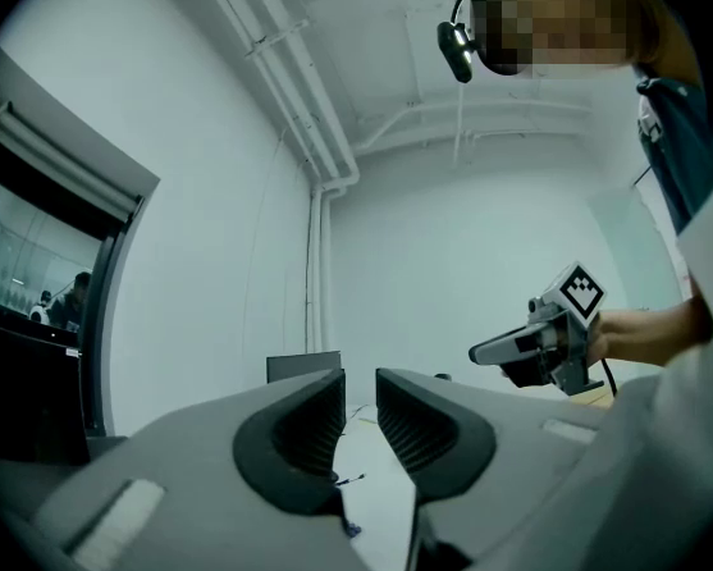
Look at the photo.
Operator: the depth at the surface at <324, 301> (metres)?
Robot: 1.523m
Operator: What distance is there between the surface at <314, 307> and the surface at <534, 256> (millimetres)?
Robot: 1946mm
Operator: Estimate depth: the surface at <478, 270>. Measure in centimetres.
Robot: 146.2cm
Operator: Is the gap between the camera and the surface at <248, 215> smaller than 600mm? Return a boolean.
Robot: false
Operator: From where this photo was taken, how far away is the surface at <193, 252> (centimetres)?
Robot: 61.3cm
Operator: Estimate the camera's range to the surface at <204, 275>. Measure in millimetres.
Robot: 652mm
